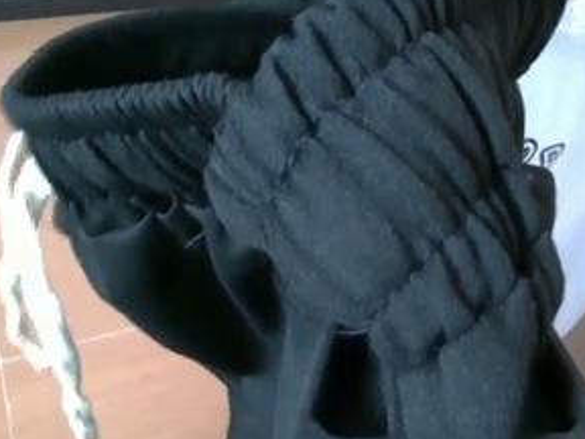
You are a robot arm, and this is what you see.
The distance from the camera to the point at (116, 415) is 127 centimetres.
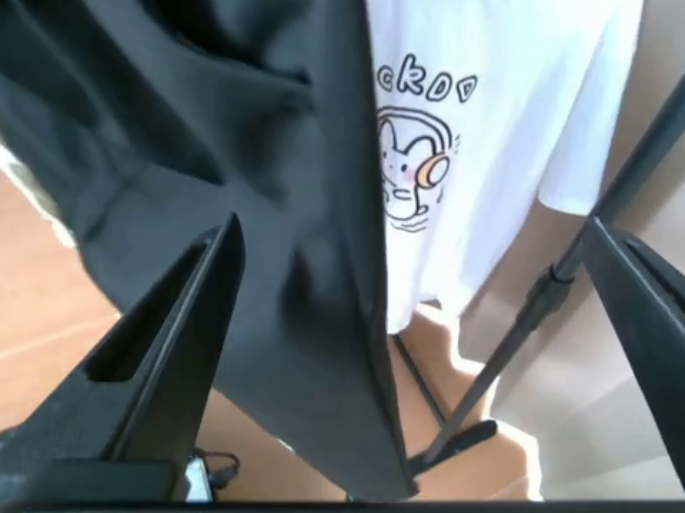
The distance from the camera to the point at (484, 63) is 52 centimetres.
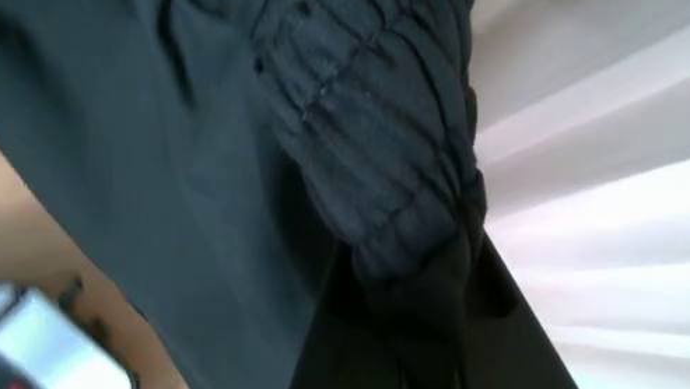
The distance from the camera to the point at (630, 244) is 78 centimetres.
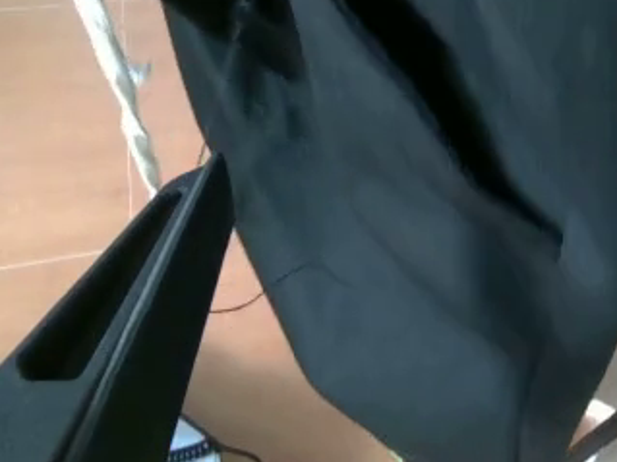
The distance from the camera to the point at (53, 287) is 130 centimetres.
